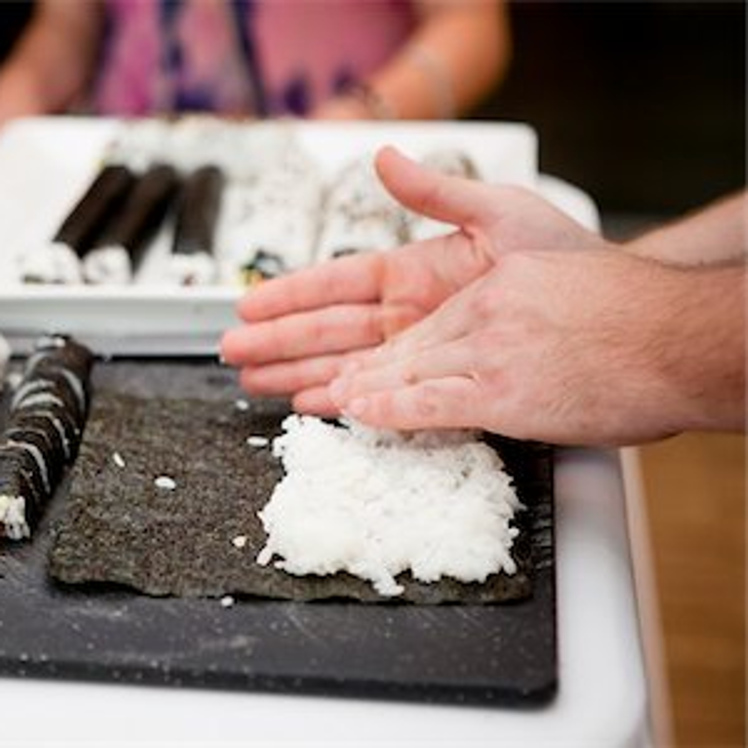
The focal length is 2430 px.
Query: Check whether the distance from the camera to the nori seaweed sheet at x=230, y=504 exceeds 500 mm. Return a boolean.
Result: true
Query: Check whether the distance from the camera to the seaweed wrapped roll at x=33, y=442 exceeds 490 mm. Return a boolean.
Result: true
Query: Check whether the distance from the camera to pixel x=317, y=577 exceeds 500 mm. Return a boolean.
Result: true
Query: Check whether the distance from the camera to pixel x=567, y=559 exceeds 3000 mm. Return a boolean.
Result: false
Query: Check whether the distance from the camera to pixel x=649, y=352 exceeds 600 mm. Return a boolean.
Result: true
Query: Check whether the distance from the camera to pixel x=460, y=332 exceeds 1800 mm. Return a boolean.
Result: false
